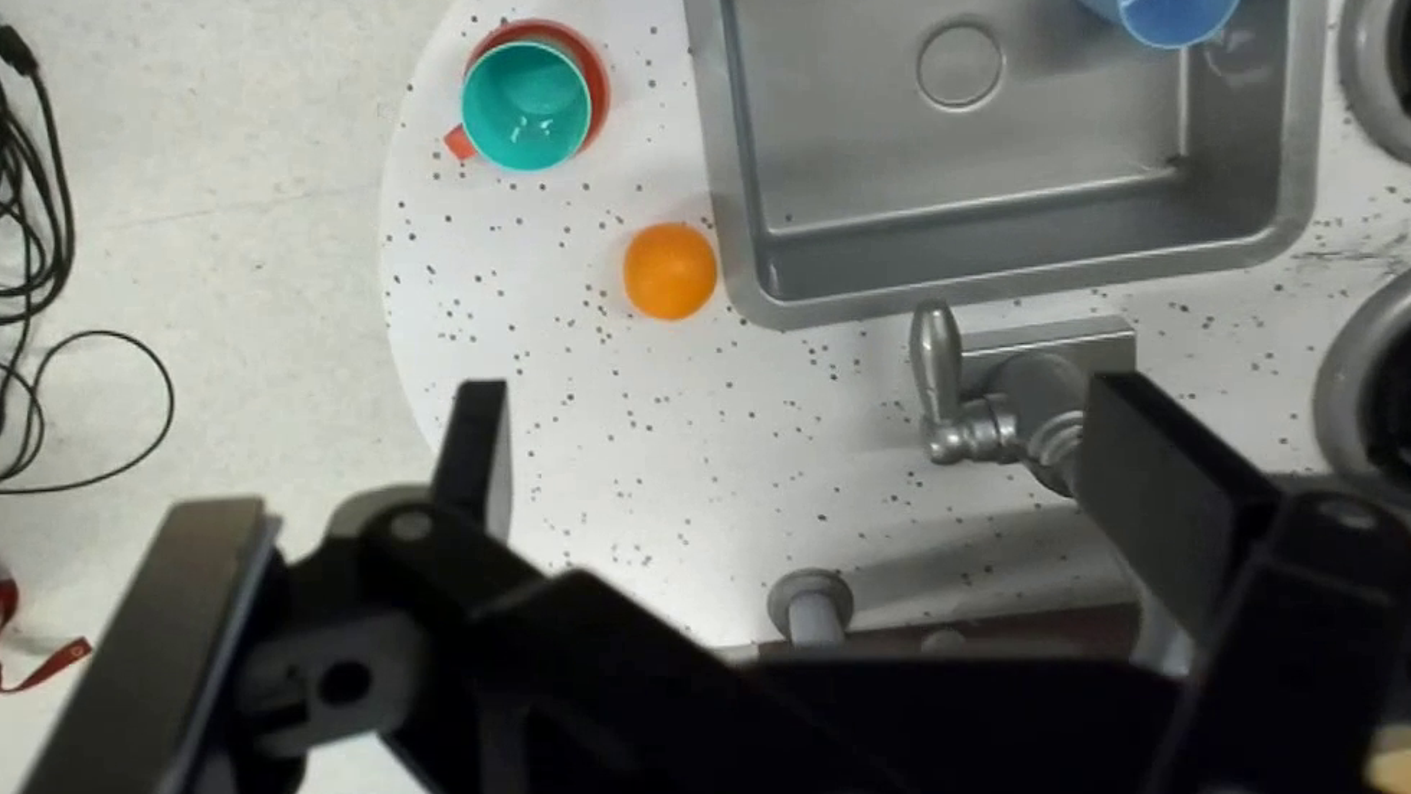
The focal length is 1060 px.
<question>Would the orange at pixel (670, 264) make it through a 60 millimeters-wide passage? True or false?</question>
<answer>true</answer>
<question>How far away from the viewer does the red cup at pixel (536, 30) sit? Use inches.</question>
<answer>16 inches</answer>
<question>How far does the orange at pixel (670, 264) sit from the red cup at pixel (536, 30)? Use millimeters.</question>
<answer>109 millimeters</answer>
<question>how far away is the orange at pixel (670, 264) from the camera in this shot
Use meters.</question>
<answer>0.44 meters</answer>
